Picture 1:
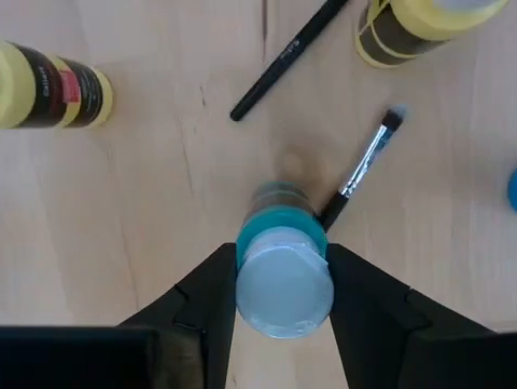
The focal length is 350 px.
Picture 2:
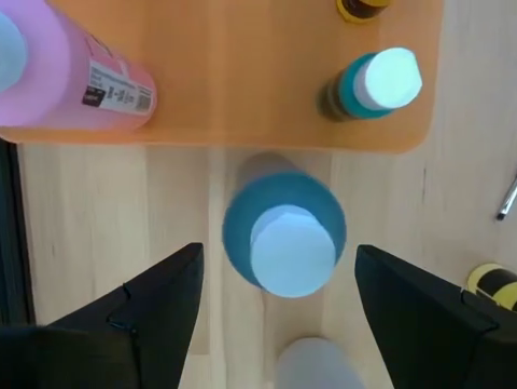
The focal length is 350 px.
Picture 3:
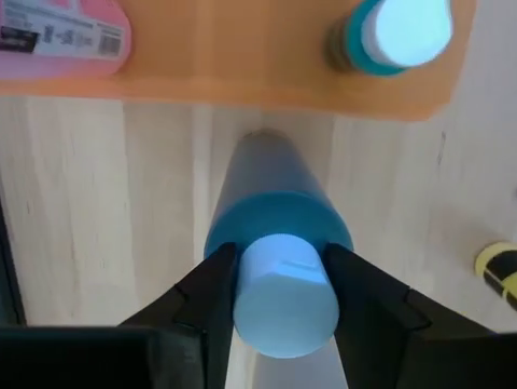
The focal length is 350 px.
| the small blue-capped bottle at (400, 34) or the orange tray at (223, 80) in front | the small blue-capped bottle |
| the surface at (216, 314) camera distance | 6.9 cm |
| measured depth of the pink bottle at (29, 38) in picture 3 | 11.8 cm |
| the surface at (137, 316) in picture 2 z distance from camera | 6.0 cm |
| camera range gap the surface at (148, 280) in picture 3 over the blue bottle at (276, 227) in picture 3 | 17.1 cm |
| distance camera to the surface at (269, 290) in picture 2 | 11.2 cm |
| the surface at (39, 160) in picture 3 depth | 24.1 cm |
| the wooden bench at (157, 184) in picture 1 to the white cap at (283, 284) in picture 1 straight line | 12.7 cm |
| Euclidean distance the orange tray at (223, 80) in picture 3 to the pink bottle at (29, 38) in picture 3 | 12.1 cm |
